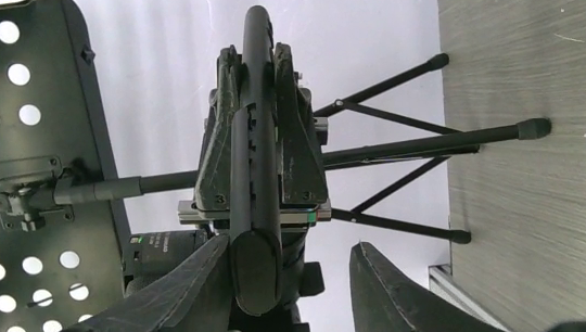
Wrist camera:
> Which has more distance from the camera: pixel [186, 322] or pixel [28, 309]?
It's pixel [28, 309].
> Please tell me whether pixel [188, 13] or pixel [102, 331] is farther from the camera.
Pixel [188, 13] is the farther one.
> Would you say pixel [476, 8] lies more than 900 millimeters from where the camera is?
no
> Find the distance between pixel [38, 199] and the camera.
Roughly 491 millimeters from the viewpoint.
> What is the distance between the camera and pixel [302, 42]?
About 674 millimeters from the camera.
